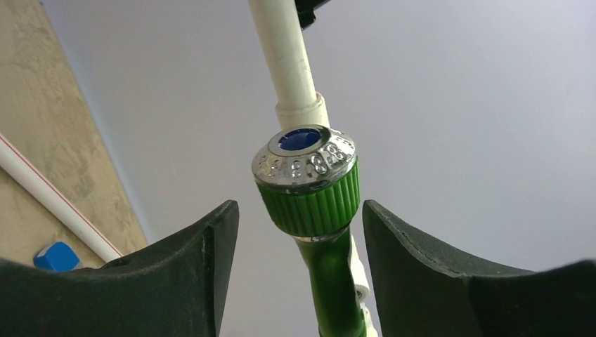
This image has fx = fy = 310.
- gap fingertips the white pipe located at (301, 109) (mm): 74
